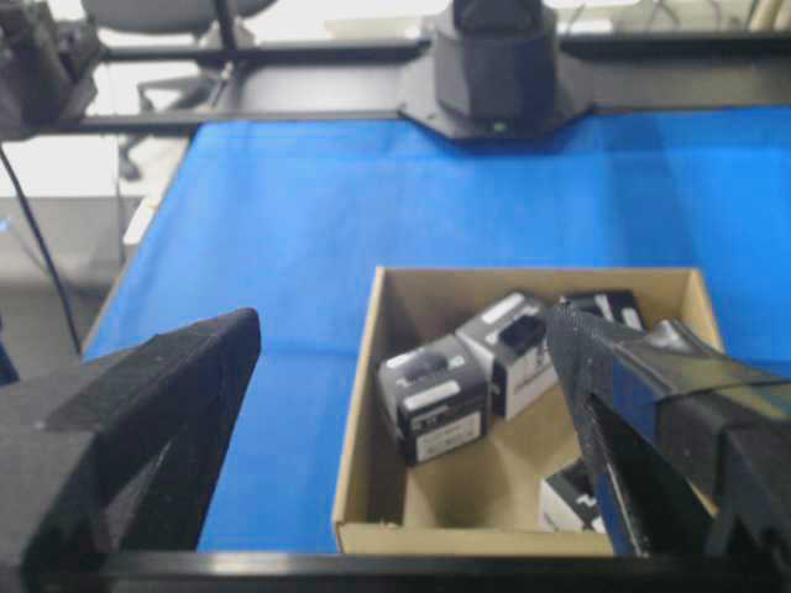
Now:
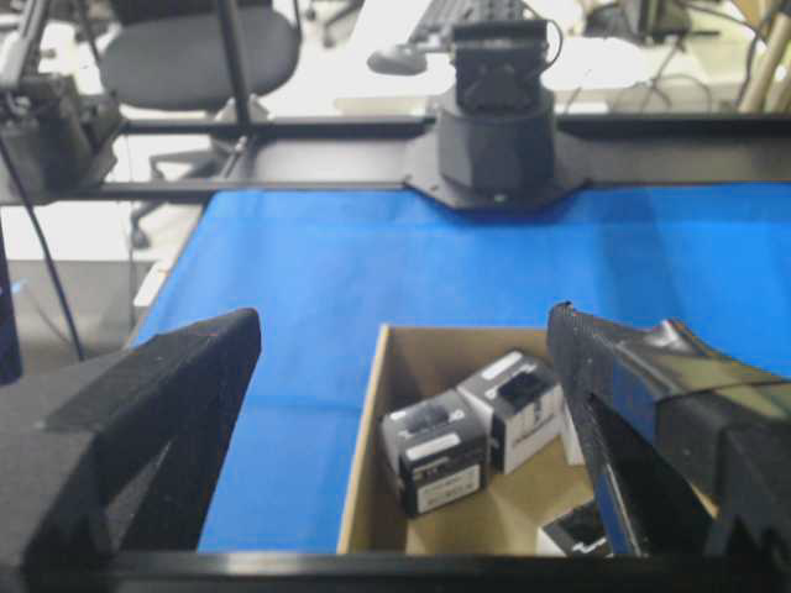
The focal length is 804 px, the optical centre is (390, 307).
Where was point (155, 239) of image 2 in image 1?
[145, 170]
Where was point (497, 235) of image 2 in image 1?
[496, 166]
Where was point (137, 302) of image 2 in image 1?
[127, 239]
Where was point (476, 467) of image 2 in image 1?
[477, 415]
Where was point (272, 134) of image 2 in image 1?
[260, 59]
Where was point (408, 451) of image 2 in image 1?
[406, 401]
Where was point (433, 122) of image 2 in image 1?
[428, 45]
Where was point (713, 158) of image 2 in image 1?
[723, 81]
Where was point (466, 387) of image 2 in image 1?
[466, 331]
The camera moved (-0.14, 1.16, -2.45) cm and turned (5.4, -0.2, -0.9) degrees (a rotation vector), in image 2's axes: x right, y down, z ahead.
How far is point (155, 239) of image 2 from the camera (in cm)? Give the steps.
In image 1: (145, 170)
Lens distortion: small
Without the rotation = (145, 170) rotated by (-5.4, 0.2, 0.9) degrees = (152, 243)
Parallax in y = 243 - 239 = 4 px, too small to triangulate
Estimated depth ~ 203.1 cm
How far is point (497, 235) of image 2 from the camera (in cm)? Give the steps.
In image 1: (496, 166)
Lens distortion: small
Without the rotation = (496, 166) rotated by (-5.4, 0.2, 0.9) degrees = (499, 245)
Parallax in y = 245 - 235 = 10 px
Pixels from centre = 245 - 307 = -62 px
Depth = (focal length * move down - pixels from centre * move ahead) / parallax = (804 * 1.16 - (-62) * (-2.45)) / 10 = (932.64 - 151.9) / 10 = 780.74 / 10 = 78.1 cm
